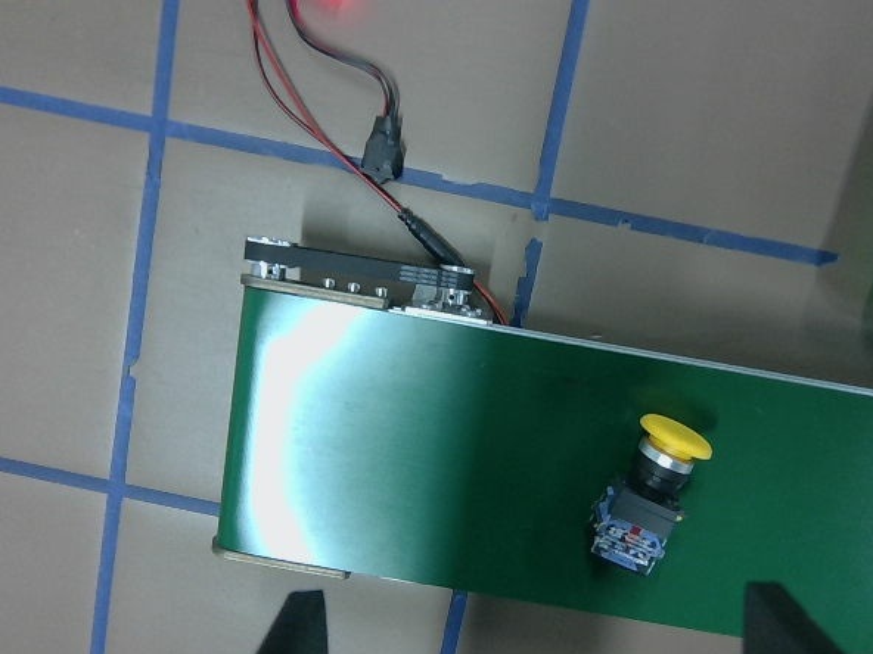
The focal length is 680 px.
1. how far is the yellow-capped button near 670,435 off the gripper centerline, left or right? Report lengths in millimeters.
My estimate is 86 millimeters to the right.
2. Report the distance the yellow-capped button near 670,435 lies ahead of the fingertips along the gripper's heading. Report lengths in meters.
Approx. 0.193 meters.
